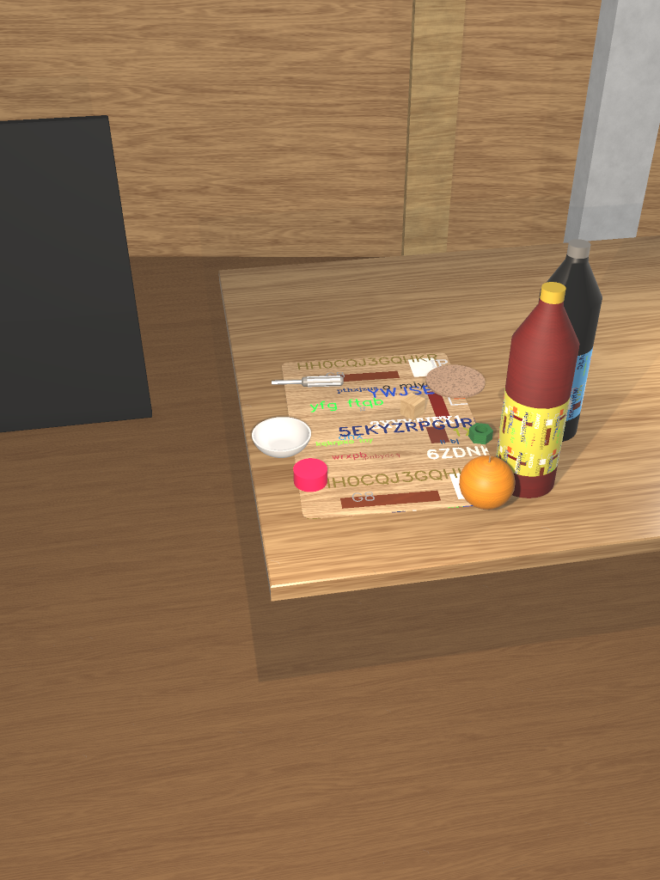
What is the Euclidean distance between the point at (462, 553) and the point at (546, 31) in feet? Approximately 9.7 feet
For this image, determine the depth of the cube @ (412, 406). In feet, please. Approximately 4.7 feet
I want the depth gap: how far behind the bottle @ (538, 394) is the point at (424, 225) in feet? Approximately 8.2 feet
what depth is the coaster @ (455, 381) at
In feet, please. Approximately 5.0 feet
